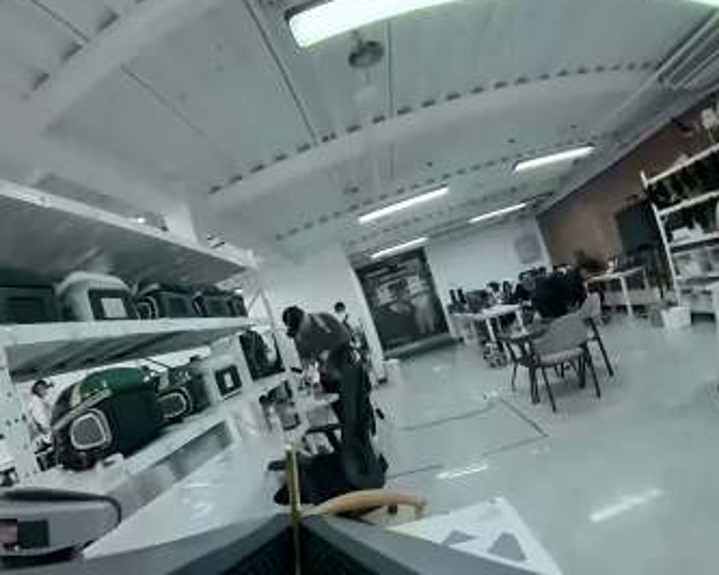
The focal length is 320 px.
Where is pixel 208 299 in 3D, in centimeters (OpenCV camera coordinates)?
(-80.1, 4.3, 163.3)

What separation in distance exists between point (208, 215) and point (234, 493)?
2.774m

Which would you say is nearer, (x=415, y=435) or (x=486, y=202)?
(x=415, y=435)

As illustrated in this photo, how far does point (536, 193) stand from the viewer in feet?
16.428

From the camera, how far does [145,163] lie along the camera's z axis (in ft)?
7.228

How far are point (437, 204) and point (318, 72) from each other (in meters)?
3.280

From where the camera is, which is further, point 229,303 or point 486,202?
point 486,202

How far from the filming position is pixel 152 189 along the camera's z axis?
224.2cm

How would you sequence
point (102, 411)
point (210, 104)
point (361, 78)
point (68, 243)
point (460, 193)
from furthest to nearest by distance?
point (460, 193) > point (361, 78) > point (210, 104) > point (68, 243) > point (102, 411)

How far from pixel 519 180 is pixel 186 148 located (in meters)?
4.596

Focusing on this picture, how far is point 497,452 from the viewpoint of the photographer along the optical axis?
2.064 meters

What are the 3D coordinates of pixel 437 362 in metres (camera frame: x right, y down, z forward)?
(1.260, 1.154, 5.120)

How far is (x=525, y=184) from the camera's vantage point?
16.272 feet

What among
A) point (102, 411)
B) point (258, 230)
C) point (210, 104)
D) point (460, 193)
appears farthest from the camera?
point (460, 193)

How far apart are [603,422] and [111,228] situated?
302.3cm

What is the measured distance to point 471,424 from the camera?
2.676 metres

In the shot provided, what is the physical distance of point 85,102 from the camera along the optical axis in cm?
142.8

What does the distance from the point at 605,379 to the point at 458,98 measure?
2844 millimetres

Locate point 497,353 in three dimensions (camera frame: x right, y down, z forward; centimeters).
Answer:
(192.7, 84.9, 437.1)

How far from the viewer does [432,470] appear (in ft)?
6.885

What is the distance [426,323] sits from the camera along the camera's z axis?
506.9 centimetres

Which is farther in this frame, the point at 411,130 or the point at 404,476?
the point at 411,130

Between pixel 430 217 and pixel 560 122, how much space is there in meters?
2.200
